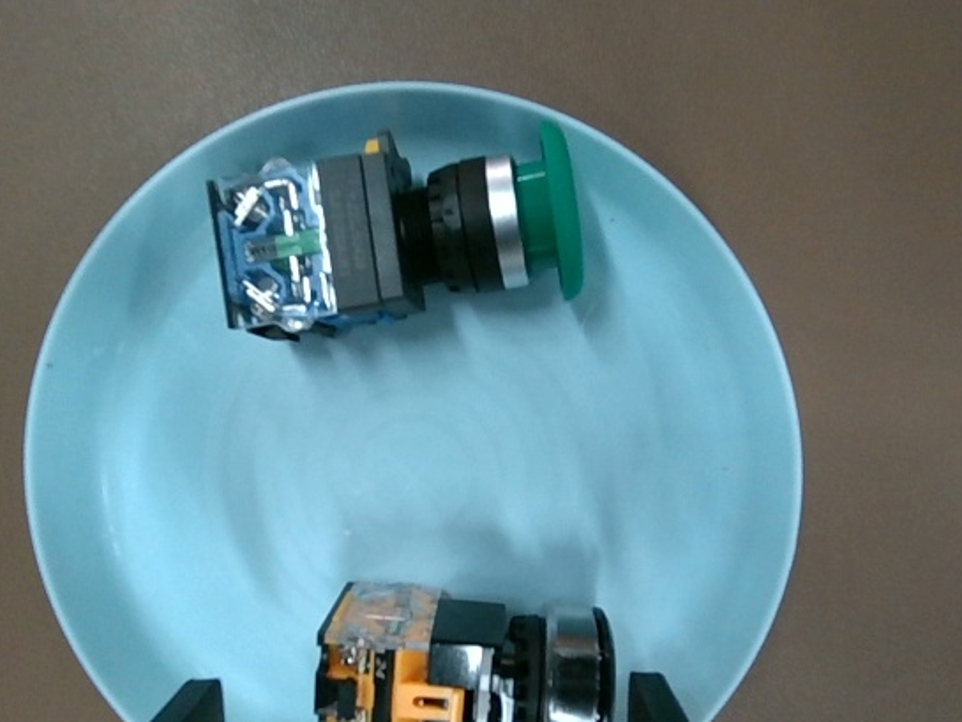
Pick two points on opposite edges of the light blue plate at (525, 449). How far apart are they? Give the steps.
Real size: about 18.3 cm
Edge pixels: (27, 464), (798, 464)
Size in pixels = 798 - 27 = 771 px
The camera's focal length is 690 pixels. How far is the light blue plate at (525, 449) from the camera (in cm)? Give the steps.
Depth = focal length * real size / size in pixels = 690 * 18.3 / 771 = 16.4 cm
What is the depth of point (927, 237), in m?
0.168
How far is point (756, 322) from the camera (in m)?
0.153
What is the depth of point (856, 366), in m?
0.172
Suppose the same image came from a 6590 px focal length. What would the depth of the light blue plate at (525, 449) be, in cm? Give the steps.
Depth = focal length * real size / size in pixels = 6590 * 18.3 / 771 = 156.4 cm
